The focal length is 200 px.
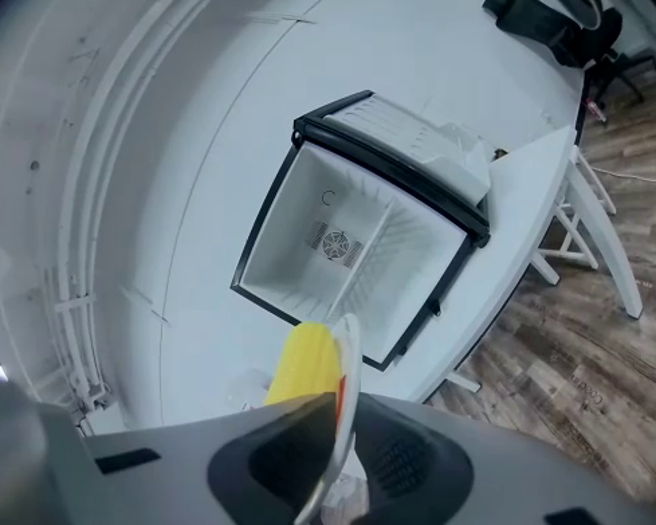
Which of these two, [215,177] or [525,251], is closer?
[525,251]

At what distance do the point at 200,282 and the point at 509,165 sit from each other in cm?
165.2

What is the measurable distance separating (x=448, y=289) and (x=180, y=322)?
174.2cm

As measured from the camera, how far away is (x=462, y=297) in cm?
37.1

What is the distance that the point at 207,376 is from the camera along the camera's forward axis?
1.361 meters

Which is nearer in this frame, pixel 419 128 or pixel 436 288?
pixel 436 288

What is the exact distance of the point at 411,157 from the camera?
37.9cm

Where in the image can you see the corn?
(303, 361)

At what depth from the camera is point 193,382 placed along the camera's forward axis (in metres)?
1.395

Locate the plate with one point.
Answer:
(348, 364)

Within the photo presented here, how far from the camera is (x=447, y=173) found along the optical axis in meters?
0.365

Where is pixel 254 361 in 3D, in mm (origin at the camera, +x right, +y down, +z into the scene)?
(-525, 676, 1271)

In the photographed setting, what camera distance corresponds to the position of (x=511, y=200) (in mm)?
350

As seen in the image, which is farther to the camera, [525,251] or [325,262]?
[325,262]

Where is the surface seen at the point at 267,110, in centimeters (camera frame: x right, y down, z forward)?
(-37.2, -92.7, 109.9)

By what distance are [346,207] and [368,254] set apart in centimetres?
16.3

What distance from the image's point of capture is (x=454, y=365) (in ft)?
1.079

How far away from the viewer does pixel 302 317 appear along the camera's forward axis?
0.487 meters

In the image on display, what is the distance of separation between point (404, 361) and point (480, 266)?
0.289 meters

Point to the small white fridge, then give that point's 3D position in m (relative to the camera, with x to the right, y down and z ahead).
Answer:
[350, 238], at (0.072, -0.078, 0.647)
